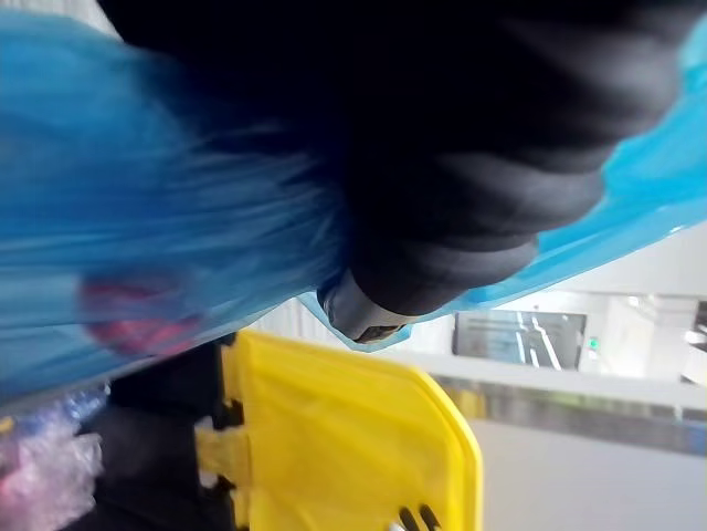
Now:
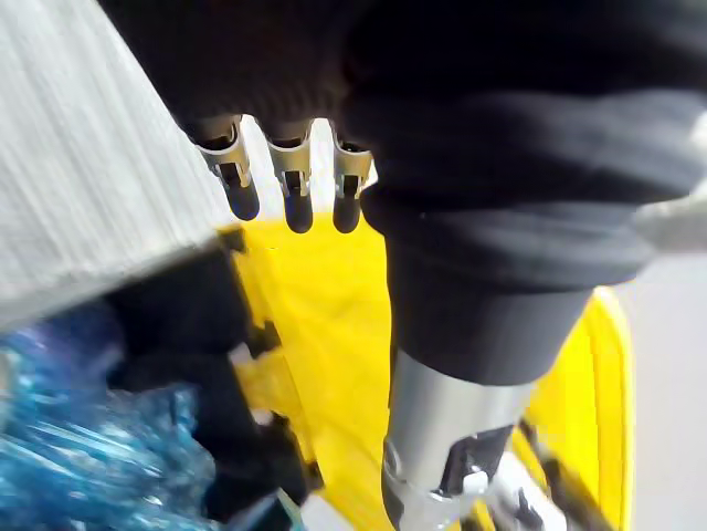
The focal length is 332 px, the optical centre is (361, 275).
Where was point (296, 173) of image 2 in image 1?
moved
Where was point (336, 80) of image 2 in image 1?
on the gripper
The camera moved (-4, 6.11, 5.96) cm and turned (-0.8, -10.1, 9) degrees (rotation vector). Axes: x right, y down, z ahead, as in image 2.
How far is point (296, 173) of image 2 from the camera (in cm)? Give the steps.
Same point in image 1: it moved, so can't triangulate
Depth: about 17.9 cm
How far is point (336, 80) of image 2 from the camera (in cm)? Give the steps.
Same point in image 1: it moves with the camera, so can't triangulate
Depth: about 7.0 cm
